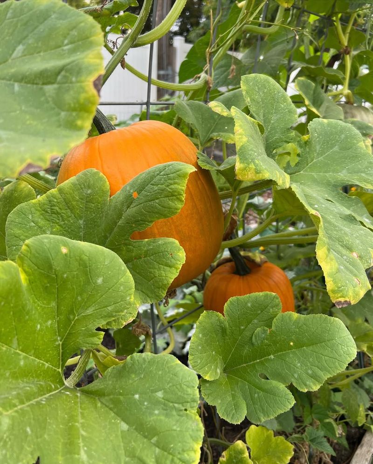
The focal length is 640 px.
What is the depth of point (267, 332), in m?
0.883
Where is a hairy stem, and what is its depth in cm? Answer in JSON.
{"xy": [169, 84], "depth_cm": 113.1}
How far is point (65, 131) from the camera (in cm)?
64.7
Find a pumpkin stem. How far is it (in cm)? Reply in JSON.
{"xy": [239, 262], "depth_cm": 118.7}
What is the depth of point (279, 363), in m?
0.871
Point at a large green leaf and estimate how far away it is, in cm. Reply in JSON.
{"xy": [113, 221], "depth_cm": 82.2}
